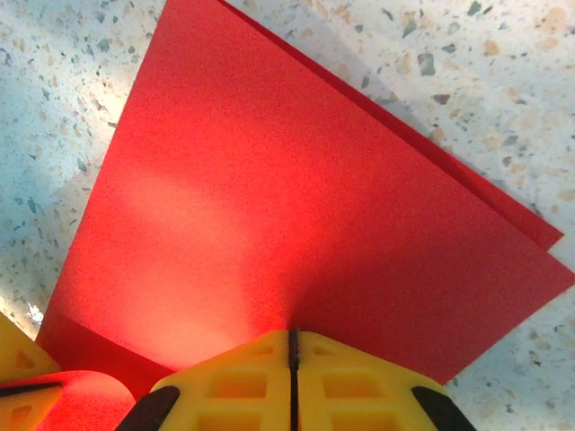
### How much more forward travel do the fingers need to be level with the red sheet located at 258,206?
About 1.2 cm

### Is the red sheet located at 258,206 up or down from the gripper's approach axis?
Up

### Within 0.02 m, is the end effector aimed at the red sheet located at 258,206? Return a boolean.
False

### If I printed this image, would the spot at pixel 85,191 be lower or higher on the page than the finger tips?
Higher

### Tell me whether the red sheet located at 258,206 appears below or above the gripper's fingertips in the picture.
Above

